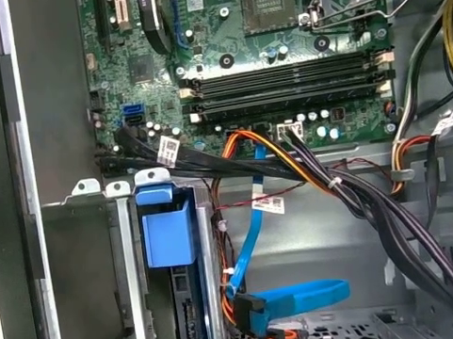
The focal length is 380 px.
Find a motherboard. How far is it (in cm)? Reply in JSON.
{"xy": [191, 68], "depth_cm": 31.4}
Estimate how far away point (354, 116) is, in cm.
29.6
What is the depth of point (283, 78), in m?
0.298
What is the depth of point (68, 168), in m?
0.258
